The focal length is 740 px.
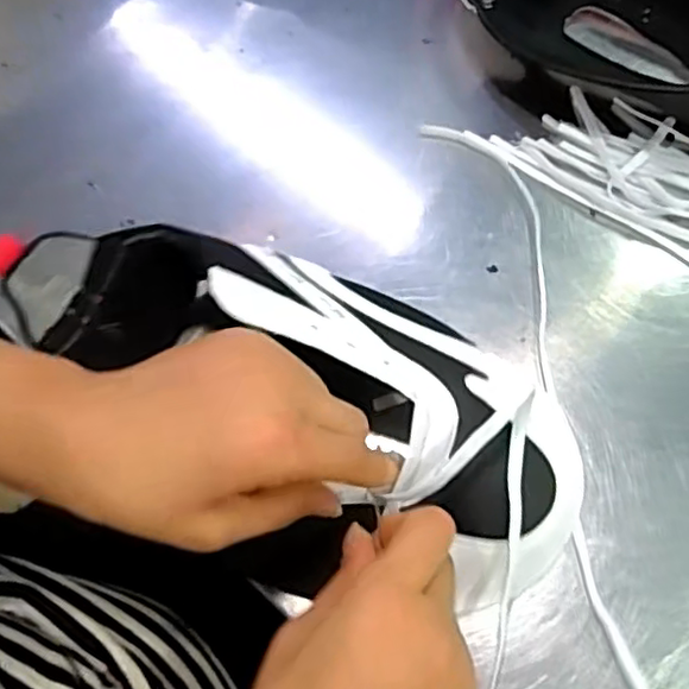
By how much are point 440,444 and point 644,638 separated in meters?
0.13

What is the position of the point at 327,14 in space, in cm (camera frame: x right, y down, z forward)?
(-1.0, -23.3, 51.5)

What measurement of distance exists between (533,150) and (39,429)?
1.045 ft

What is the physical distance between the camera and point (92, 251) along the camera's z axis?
0.36 m

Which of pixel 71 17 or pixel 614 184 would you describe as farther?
pixel 71 17

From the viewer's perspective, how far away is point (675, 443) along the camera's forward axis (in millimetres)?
370

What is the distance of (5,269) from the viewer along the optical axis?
13.31 inches

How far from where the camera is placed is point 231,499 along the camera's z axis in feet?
0.96

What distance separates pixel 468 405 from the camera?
1.130ft

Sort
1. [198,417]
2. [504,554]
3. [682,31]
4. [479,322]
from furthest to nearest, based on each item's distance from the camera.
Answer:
[682,31]
[479,322]
[504,554]
[198,417]

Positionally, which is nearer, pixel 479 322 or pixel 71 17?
pixel 479 322

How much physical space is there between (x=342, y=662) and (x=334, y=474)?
0.231ft

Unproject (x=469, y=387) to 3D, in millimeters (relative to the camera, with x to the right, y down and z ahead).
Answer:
(61, 20, 351)

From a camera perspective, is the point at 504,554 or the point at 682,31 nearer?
the point at 504,554

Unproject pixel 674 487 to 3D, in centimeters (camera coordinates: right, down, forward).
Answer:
(16.8, 7.2, 36.2)

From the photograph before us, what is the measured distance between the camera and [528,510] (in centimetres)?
33.0

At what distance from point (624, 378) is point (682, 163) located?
0.482ft

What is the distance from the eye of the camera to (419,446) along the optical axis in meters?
0.33

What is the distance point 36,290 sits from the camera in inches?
13.78

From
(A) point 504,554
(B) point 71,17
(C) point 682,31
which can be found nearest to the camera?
(A) point 504,554

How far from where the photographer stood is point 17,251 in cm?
34.1

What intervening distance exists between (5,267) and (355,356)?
0.503 feet

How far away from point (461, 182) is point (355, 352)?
16.5 cm
